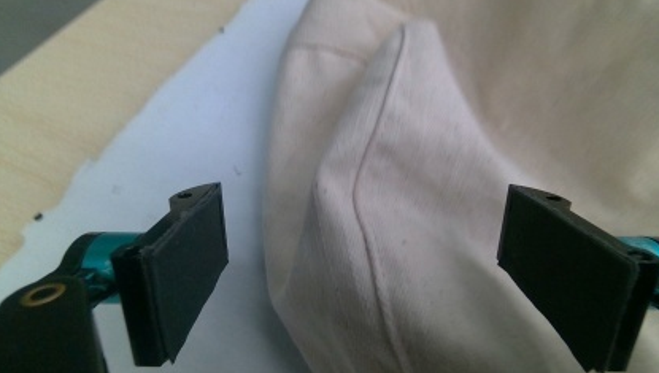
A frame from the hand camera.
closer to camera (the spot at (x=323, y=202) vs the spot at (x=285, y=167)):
spot at (x=323, y=202)
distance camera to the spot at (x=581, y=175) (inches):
6.0
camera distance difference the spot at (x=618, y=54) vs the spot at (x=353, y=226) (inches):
1.9
